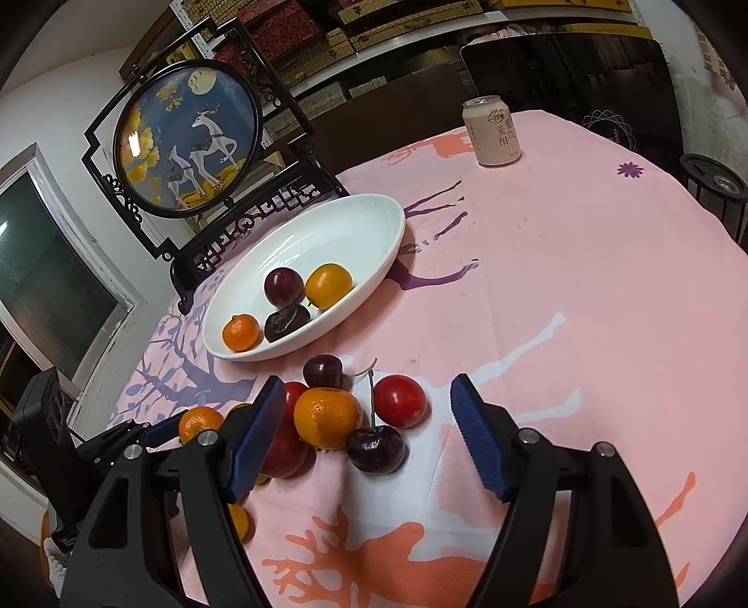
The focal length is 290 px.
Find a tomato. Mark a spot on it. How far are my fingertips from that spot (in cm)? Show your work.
Where the fingertips would meet: pixel (372, 384), depth ~ 12.9 cm
Tomato: pixel (400, 401), depth ~ 14.3 cm
Ahead = object depth - fingertip depth = 14.3 - 12.9 = 1.4 cm
Right of the fingertips ~ 1.4 cm
Down from the fingertips ~ 1.3 cm
Distance = sqrt(ahead**2 + right**2 + down**2) = sqrt(1.4**2 + 1.4**2 + 1.3**2) = 2.4 cm
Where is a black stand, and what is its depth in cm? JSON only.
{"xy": [187, 141], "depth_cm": 37.3}
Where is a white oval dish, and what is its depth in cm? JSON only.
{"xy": [370, 225], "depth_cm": 32.4}
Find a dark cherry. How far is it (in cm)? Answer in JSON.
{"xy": [375, 449], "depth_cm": 12.9}
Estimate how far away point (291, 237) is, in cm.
39.0
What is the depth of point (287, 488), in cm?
15.3
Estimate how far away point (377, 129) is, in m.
0.981
